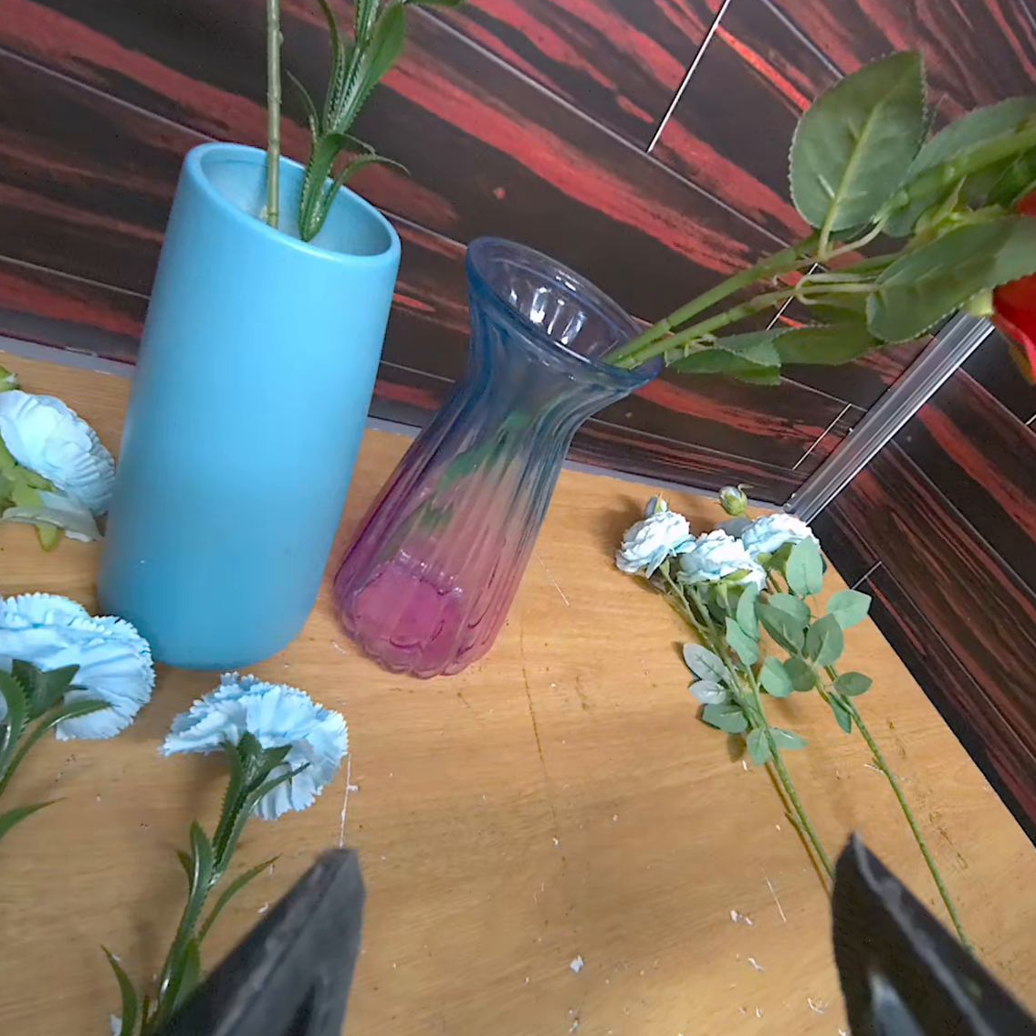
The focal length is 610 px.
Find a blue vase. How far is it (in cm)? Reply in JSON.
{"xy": [253, 399], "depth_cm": 22.4}
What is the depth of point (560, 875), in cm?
33.3
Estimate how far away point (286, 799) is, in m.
0.271
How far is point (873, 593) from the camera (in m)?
0.805
